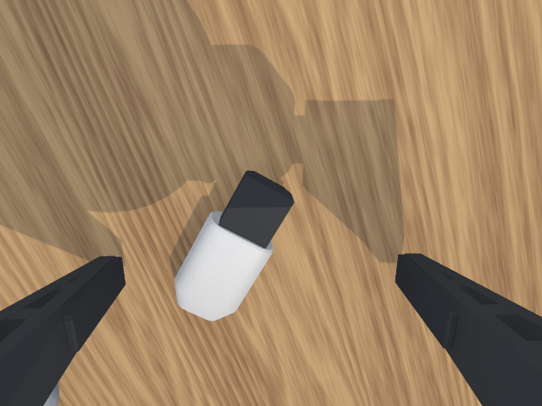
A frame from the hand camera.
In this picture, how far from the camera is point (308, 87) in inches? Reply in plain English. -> It's about 3.6 inches away.
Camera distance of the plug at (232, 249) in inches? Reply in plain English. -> 3.5 inches.
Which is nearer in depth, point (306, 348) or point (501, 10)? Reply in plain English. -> The nearer one is point (501, 10).
